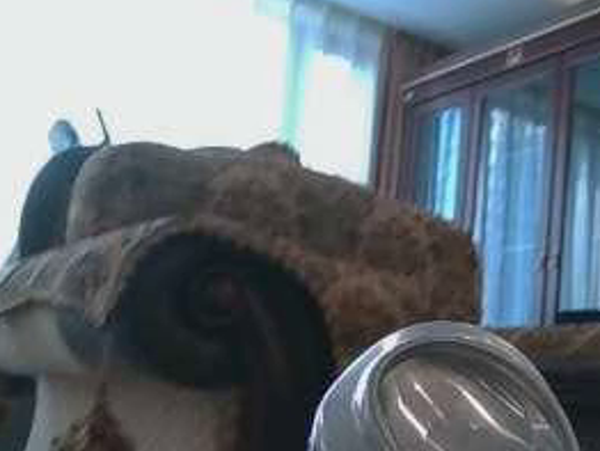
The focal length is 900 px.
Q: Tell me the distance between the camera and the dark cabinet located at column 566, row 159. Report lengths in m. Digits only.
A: 3.36
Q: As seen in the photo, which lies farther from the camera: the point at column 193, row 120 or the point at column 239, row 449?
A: point at column 193, row 120
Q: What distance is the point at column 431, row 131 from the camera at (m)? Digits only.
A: 4.20
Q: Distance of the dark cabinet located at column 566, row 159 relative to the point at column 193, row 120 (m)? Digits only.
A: 1.63
